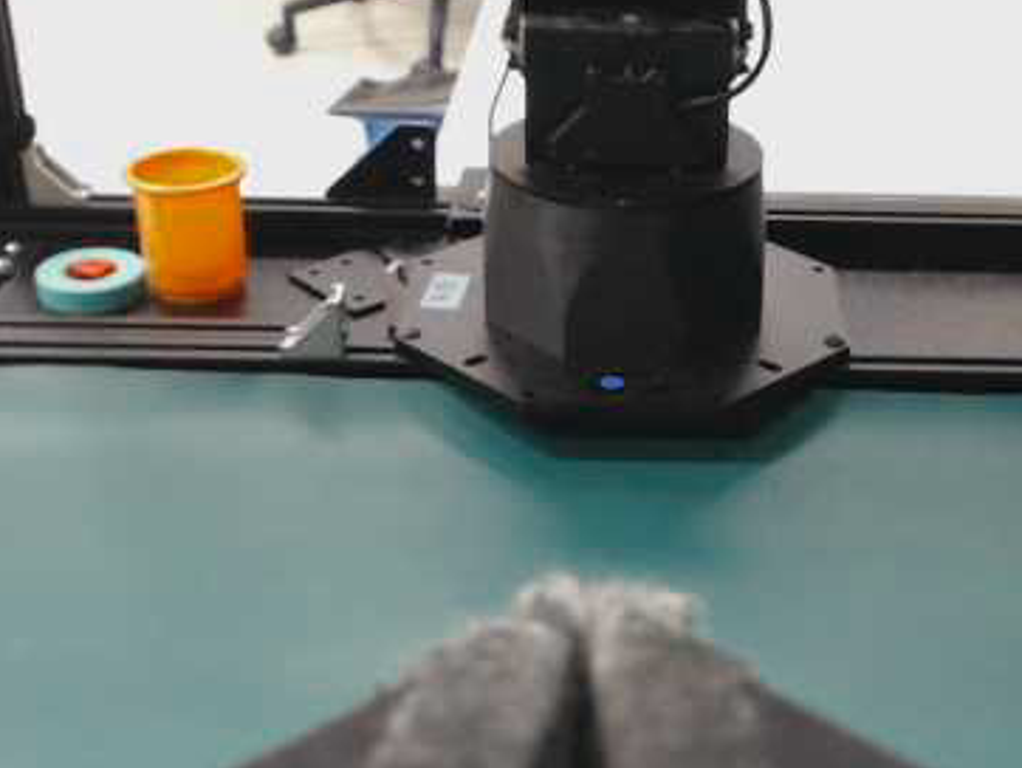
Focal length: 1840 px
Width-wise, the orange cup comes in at 50 mm.
